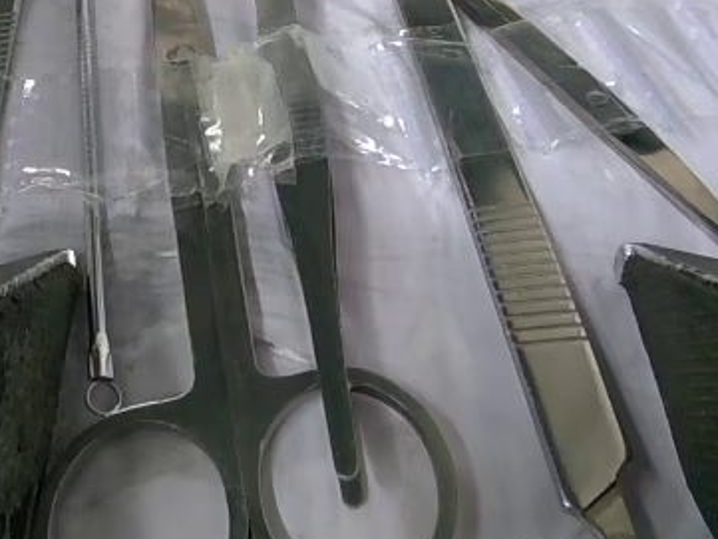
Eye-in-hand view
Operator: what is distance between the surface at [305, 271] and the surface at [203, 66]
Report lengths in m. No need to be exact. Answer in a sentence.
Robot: The surface at [203, 66] lies at a distance from the surface at [305, 271] of about 0.04 meters.
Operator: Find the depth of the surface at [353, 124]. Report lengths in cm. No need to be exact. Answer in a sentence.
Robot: Along the camera's viewing axis, the surface at [353, 124] is 12 centimeters out.
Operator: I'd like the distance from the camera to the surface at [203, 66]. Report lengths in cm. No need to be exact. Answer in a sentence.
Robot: In this image, the depth of the surface at [203, 66] is roughly 12 centimeters.
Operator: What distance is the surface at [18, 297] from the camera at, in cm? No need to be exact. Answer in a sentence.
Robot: The surface at [18, 297] has a depth from the camera of 8 centimeters.
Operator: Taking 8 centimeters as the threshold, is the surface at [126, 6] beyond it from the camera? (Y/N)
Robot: Y
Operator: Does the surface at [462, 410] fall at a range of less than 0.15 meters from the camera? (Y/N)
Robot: Y
